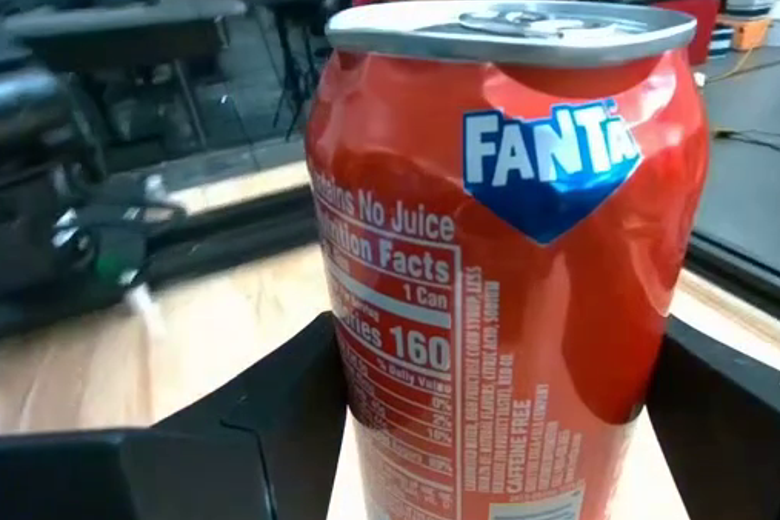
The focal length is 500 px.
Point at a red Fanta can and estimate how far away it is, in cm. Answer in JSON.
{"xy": [506, 128], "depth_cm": 6.0}
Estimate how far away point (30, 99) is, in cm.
27.1
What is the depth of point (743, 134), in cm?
278.2
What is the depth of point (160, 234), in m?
0.37
